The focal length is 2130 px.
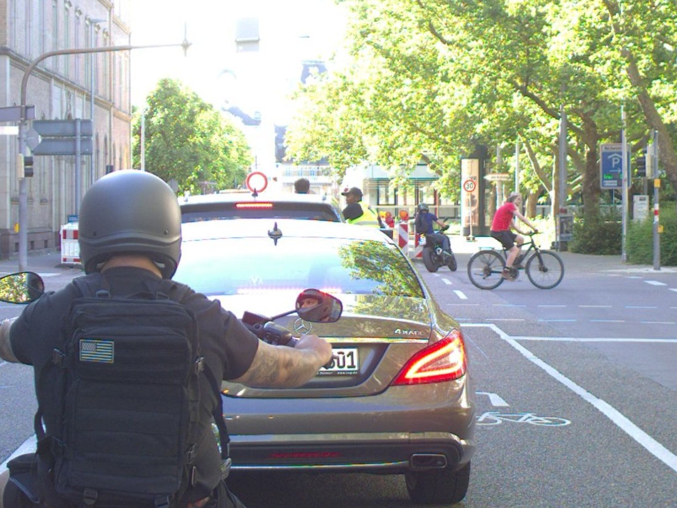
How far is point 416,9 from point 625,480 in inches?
2540

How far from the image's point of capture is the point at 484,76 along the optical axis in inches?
2962

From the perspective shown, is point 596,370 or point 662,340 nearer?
point 596,370

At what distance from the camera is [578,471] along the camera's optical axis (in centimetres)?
1233

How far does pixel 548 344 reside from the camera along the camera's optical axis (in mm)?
23864

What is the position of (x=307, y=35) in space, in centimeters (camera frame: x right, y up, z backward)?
(-76, 527, -5173)

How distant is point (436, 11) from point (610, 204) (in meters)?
9.42

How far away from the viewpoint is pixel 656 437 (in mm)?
14182

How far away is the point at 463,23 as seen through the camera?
76196 mm

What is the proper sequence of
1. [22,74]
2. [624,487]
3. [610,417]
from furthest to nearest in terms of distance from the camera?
[22,74] > [610,417] > [624,487]

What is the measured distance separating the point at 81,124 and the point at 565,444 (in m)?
52.0

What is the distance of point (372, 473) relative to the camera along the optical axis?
951 centimetres

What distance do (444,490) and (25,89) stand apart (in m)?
51.3

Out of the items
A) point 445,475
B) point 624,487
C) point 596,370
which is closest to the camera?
point 445,475

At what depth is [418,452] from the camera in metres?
9.68

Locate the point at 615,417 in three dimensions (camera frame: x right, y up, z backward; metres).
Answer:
(2.00, -1.18, -15.46)

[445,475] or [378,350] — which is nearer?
[378,350]

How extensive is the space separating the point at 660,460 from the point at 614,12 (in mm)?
43471

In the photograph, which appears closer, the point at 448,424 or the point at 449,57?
the point at 448,424

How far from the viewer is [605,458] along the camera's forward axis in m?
13.0

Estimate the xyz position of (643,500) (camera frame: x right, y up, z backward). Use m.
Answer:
(1.59, -1.28, -11.18)

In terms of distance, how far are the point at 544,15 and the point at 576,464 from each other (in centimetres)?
5701

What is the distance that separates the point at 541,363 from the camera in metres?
20.7
